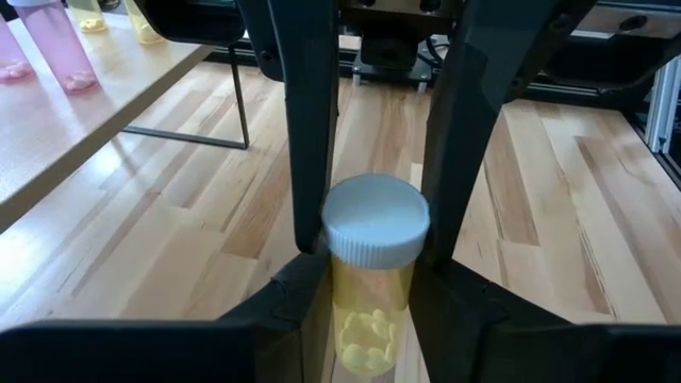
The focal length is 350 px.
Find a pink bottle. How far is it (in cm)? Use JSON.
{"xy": [44, 16], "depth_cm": 20.4}
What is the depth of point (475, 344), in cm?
6.3
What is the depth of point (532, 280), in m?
0.31
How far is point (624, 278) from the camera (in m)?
0.31
